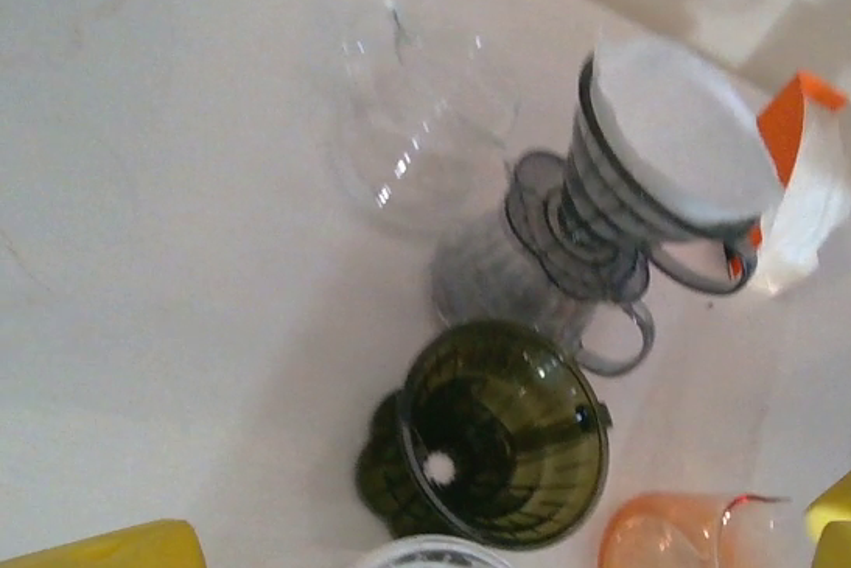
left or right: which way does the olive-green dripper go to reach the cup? right
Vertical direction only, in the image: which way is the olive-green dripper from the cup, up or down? up
